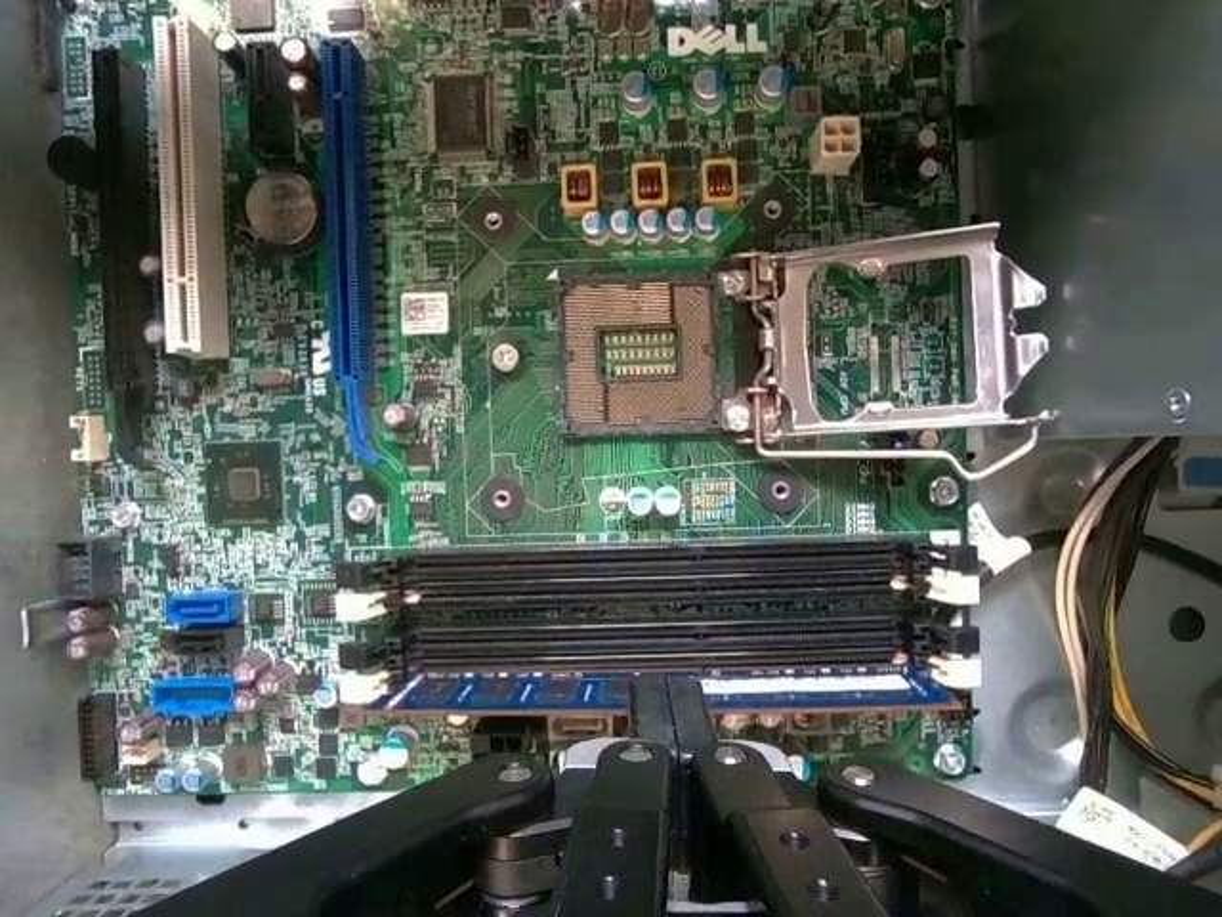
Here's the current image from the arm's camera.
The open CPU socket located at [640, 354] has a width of 39 mm.
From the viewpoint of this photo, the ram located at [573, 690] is 184 mm away.
